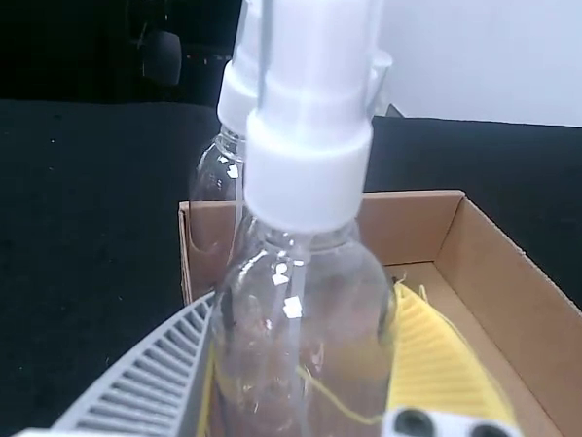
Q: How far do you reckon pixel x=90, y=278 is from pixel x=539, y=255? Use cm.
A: That's roughly 29.2 centimetres.
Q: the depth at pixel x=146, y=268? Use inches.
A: It's about 9.5 inches away.
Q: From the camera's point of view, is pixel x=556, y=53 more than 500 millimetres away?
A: Yes
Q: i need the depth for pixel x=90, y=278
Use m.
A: 0.230 metres.
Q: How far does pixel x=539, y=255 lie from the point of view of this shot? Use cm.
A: I'd estimate 31.5 centimetres.
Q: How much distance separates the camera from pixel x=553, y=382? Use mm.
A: 208 millimetres from the camera.
